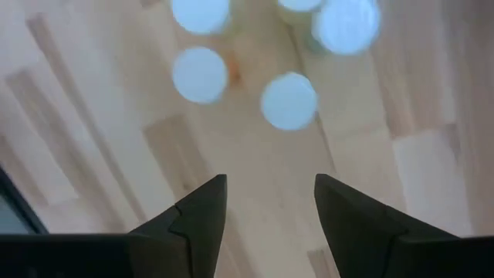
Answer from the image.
the white cap at pixel (289, 100) observed depth = 11.8 centimetres.
the white cap at pixel (289, 100) span across = 2.6 centimetres.
